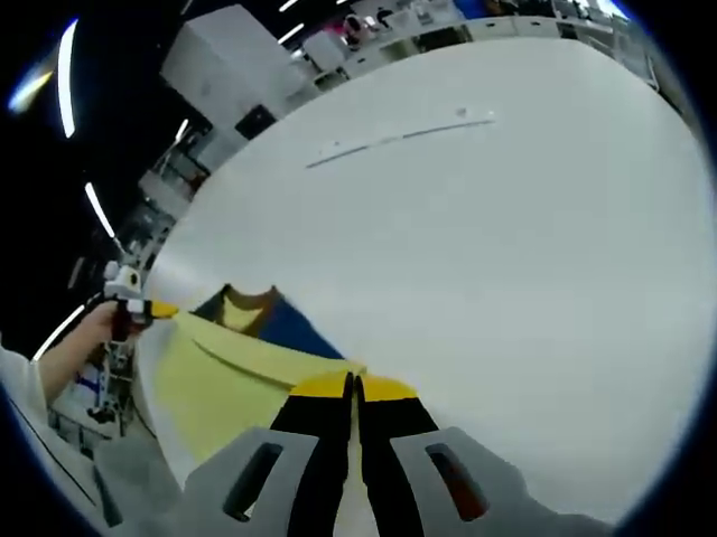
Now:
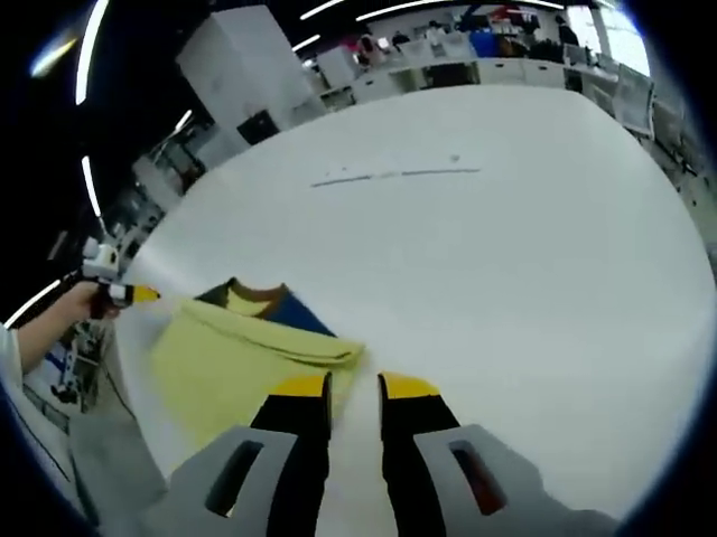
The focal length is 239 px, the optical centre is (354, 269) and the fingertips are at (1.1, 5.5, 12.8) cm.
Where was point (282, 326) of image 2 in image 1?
[271, 338]
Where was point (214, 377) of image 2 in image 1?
[212, 398]
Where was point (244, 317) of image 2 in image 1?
[233, 331]
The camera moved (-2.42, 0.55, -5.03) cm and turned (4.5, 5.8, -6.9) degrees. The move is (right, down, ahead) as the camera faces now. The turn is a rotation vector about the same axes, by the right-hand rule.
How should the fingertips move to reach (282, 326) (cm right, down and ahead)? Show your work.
Match in image 1: (271, 338)
Lens distortion: small
Without the rotation = (271, 338) rotated by (-4.5, -5.8, 6.9) degrees = (231, 350)
Disparity in x = 231 − 282 = -51 px
Pixels from centre = 231 − 354 = -123 px
Depth = (focal length × move right − pixels from centre × move ahead) / disparity = (239 × (-2.42) − (-123) × (-5.03)) / (-51) = (-578.38 − 618.69) / (-51) = -1197.07 / (-51) = 23.5 cm
Right of the camera ≈ -7.4 cm
Down from the camera ≈ 5.9 cm
From the fingertips = (right, down, depth) − fingertips = (-7.4, 5.9, 23.5) − (1.1, 5.5, 12.8) = (-8.5, 0.4, 10.7) cm
If I closed now, would that point be between the fingertips? no
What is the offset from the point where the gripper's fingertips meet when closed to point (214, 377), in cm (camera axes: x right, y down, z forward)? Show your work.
Match in image 1: (212, 398)
Lens distortion: too large to triangulate
Depth ≈ 23.0 cm
Right of the camera ≈ -16.9 cm
Down from the camera ≈ 13.1 cm
From the fingertips = (right, down, depth) − fingertips = (-16.9, 13.1, 23.0) − (1.1, 5.5, 12.8) = (-18.0, 7.6, 10.2) cm
If I closed now, would that point be between the fingertips? no
